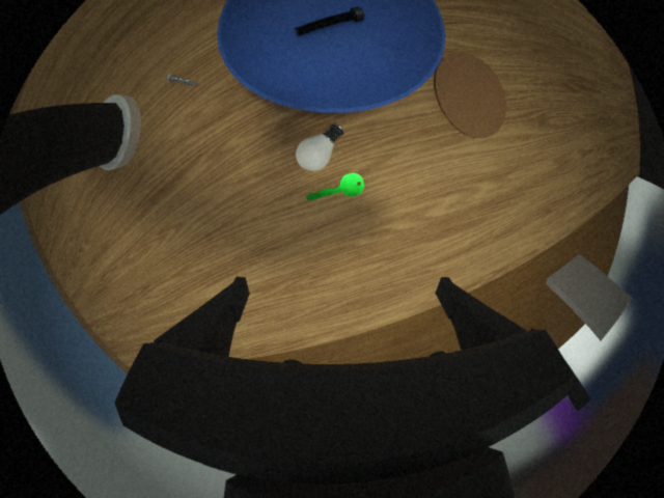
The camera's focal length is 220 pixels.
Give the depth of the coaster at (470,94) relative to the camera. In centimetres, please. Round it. 14 cm
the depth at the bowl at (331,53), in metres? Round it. 0.13 m
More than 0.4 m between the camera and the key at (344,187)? no
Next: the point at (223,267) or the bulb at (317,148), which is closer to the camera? the bulb at (317,148)
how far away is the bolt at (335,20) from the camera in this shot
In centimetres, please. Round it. 11 cm
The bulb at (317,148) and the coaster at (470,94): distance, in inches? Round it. 6 in
